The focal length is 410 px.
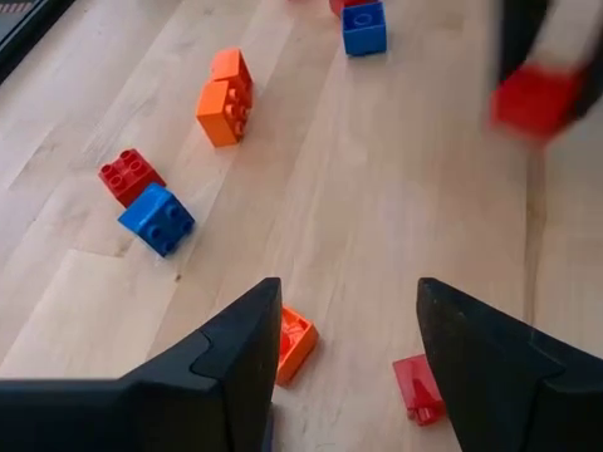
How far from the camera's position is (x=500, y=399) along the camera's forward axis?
6.5 centimetres

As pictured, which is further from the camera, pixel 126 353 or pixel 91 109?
pixel 91 109

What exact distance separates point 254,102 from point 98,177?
132mm

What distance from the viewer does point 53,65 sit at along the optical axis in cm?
41.3

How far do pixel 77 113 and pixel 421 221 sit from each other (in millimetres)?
311

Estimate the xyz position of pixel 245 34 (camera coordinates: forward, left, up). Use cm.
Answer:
(36.8, 5.0, 17.2)

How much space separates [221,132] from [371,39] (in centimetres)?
13.2

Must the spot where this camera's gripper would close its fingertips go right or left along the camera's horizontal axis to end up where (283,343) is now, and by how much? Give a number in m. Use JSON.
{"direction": "left", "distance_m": 0.020}

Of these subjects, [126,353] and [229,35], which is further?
[229,35]

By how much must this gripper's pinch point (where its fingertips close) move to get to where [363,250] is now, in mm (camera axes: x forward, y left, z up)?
(119, -23, 7)

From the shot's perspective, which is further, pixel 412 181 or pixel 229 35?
pixel 229 35

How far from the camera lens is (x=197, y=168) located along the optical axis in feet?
0.957

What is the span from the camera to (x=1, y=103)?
398 mm

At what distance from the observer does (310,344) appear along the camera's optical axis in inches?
7.90

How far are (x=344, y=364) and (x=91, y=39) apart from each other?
0.423m

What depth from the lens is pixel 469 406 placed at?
0.249ft

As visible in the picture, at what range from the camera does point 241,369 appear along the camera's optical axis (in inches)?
2.73

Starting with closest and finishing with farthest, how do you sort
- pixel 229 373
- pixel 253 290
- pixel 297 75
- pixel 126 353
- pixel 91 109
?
pixel 229 373
pixel 253 290
pixel 126 353
pixel 297 75
pixel 91 109

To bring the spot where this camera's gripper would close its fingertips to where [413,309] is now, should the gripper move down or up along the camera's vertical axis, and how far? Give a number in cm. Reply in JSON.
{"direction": "down", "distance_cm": 2.2}

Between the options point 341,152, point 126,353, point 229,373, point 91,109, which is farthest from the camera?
point 91,109

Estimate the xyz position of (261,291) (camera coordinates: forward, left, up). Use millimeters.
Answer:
(95, 9, -15)

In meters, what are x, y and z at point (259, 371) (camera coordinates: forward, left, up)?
(0.082, 0.008, -0.029)

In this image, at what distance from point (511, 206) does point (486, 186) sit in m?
0.018

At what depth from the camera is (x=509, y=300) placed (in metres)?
0.196

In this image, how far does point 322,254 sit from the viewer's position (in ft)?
0.763

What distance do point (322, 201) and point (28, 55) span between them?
1.289 ft

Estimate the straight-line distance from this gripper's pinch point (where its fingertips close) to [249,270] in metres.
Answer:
0.136
